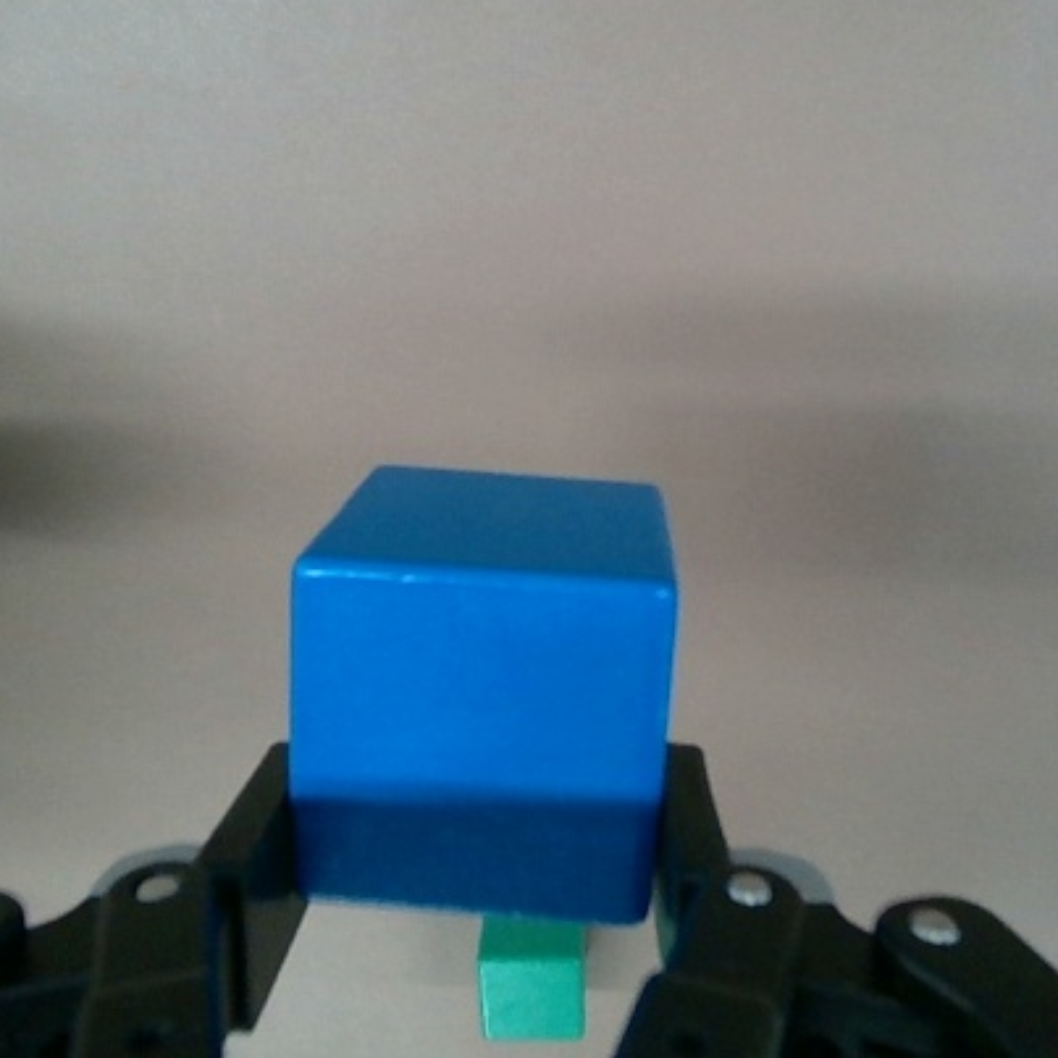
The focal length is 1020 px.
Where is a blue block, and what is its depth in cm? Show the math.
Location: (484, 613)
Edge pixels: (293, 680), (668, 706)
Apparent size = sqrt((668 - 293)^2 + (706 - 680)^2) = 376 px
Real size ≈ 5.0 cm
Distance from the camera = focal length * real size / apparent size = 1020 * 5.0 / 376 = 13.6 cm
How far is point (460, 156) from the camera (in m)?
0.416
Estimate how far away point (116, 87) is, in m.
0.413
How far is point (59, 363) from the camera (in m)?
0.447
